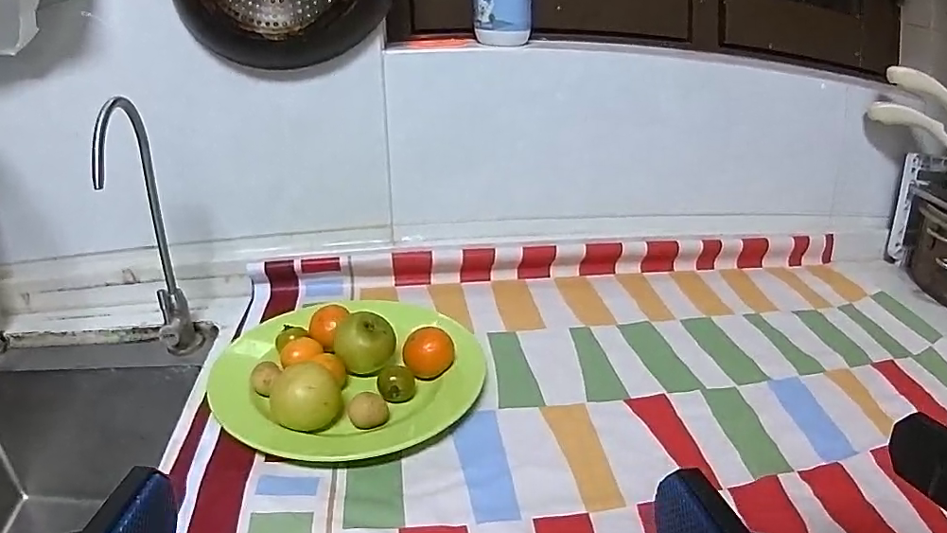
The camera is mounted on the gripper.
### Which way does the brown-green round fruit at (304,399) travel if it's shoved outward, away from the photo's middle, left or right?
1: left 2: right
1: left

### When adding a border on one side to centre the brown-green round fruit at (304,399), which side gets the border, left or right?
1: left 2: right
1: left

